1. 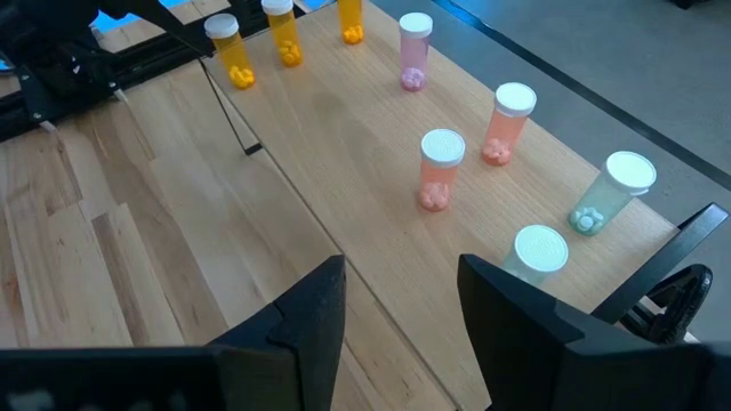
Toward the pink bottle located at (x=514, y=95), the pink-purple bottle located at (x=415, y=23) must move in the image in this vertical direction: down.
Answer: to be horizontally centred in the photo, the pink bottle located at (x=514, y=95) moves left.
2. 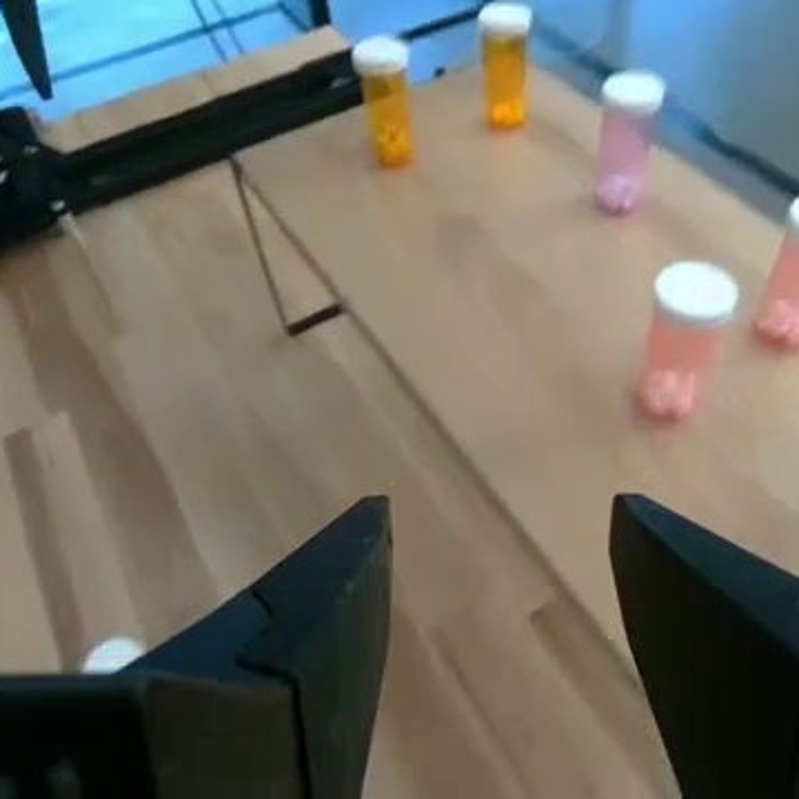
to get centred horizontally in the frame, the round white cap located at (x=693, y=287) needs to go left.
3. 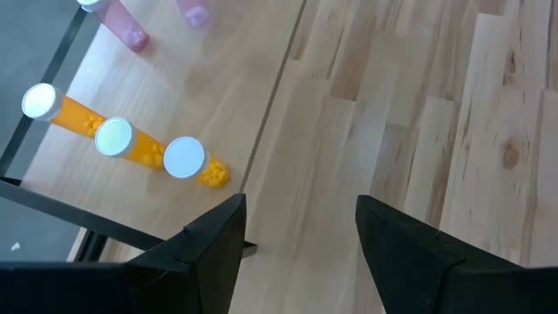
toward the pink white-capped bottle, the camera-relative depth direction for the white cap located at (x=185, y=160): farther
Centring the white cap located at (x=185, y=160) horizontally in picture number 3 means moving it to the right.
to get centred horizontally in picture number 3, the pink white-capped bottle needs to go right.
